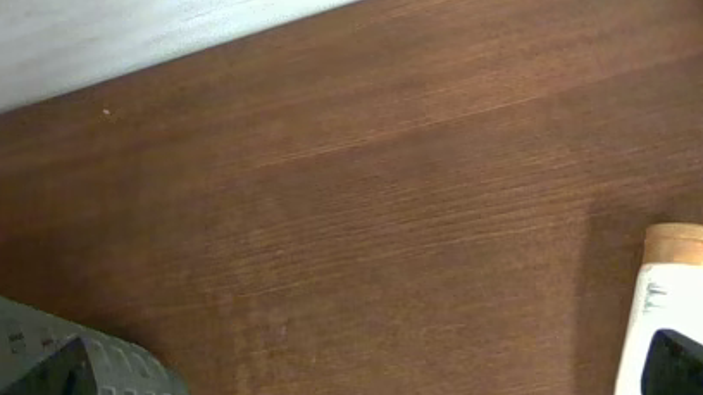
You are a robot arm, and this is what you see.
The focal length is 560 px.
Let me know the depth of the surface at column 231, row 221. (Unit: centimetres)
49 centimetres.

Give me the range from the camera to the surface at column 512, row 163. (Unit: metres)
0.43 metres.

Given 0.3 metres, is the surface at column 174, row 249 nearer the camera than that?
Nope.

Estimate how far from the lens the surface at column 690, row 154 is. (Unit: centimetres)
39 centimetres.

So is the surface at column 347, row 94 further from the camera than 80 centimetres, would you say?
Nope.

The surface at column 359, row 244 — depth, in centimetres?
45 centimetres.

